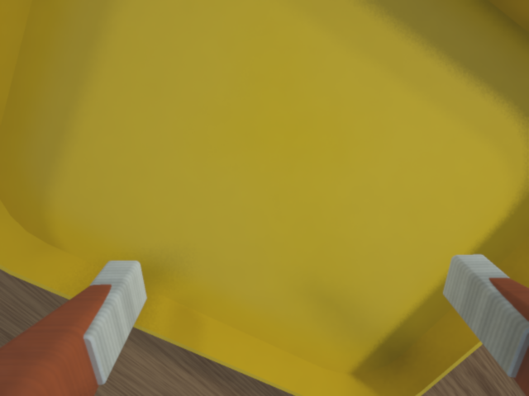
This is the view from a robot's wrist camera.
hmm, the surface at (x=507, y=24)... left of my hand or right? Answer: right
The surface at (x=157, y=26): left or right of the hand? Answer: left
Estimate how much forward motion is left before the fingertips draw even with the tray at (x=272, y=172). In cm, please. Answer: 7.2 cm
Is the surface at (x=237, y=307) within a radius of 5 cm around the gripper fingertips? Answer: no
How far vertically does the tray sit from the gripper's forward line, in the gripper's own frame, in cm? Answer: up by 1.3 cm
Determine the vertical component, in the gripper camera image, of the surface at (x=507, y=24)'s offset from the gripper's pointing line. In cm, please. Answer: up by 8.2 cm
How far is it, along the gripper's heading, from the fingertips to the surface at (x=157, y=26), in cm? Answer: 7.3 cm
